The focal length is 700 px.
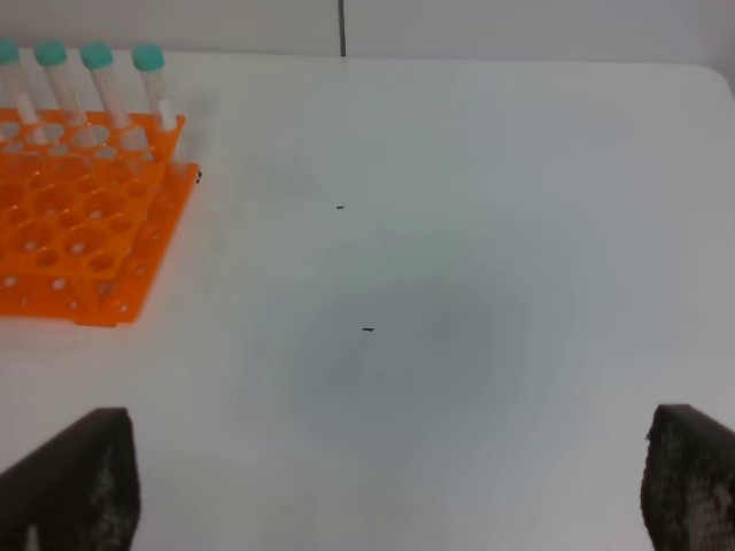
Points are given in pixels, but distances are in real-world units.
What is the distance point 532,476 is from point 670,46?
0.47 m

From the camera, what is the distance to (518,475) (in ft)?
1.32

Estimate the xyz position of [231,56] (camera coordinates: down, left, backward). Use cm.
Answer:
(-21.3, 13.4, -68.2)

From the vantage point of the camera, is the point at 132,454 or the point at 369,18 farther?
the point at 369,18

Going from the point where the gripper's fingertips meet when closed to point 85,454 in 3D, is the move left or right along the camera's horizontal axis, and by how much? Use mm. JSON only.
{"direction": "left", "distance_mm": 43}

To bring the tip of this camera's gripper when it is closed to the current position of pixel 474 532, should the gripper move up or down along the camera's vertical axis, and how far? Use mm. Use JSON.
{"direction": "down", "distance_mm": 108}

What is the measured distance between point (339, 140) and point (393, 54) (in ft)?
0.45

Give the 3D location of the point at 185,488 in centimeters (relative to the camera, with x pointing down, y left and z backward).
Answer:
(11.9, 10.3, -39.5)

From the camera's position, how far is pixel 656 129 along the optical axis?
2.016ft

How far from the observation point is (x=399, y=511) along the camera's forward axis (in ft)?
1.27

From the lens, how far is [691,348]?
0.46 meters

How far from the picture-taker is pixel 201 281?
0.49 metres

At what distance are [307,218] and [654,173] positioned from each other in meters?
0.28

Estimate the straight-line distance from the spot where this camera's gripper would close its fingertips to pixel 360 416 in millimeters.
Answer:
310

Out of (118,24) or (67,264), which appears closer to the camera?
(67,264)

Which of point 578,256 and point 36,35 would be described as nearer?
point 578,256

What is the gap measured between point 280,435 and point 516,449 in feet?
0.46

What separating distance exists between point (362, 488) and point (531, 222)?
0.25 meters

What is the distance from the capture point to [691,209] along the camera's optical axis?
21.58 inches

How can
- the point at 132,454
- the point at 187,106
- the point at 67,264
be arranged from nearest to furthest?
the point at 132,454 → the point at 67,264 → the point at 187,106

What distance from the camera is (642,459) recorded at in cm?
40.9

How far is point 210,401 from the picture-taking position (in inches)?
16.99

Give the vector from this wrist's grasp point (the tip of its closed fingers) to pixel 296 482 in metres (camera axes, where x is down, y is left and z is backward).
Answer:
(0.087, 0.044, -0.277)

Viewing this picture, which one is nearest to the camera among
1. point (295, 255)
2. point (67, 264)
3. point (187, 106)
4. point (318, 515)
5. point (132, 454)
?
point (132, 454)

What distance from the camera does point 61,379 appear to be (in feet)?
1.45

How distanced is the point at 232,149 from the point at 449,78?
21.9cm

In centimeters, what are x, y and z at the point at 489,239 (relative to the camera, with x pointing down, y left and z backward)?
(-2.8, -9.0, -52.5)
